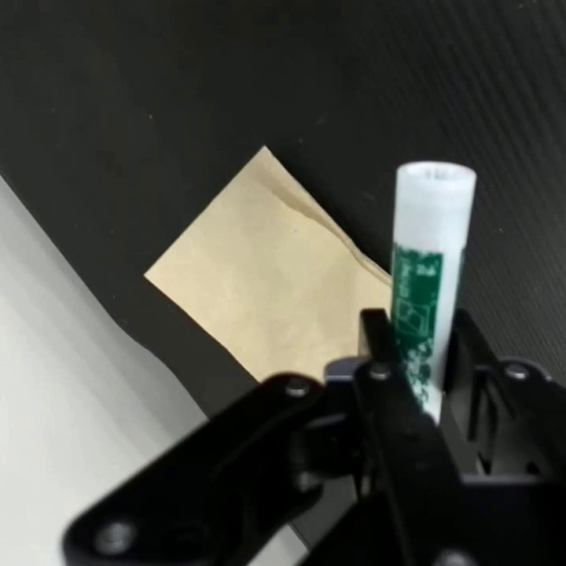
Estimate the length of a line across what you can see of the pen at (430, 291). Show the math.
Real size ≈ 1.5 cm
Opposite edges: (392, 286), (455, 295)
Size in the image = √((455 − 392)² + (295 − 286)²) = 64 px
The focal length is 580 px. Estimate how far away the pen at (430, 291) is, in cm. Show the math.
Depth = focal length × real size ÷ size in the image = 580 × 1.5 ÷ 64 = 13.6 cm
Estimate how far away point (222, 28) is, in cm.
26.9
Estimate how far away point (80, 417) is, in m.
0.40
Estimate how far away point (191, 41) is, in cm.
27.5
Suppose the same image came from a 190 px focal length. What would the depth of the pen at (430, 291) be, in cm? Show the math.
Depth = focal length × real size ÷ size in the image = 190 × 1.5 ÷ 64 = 4.5 cm
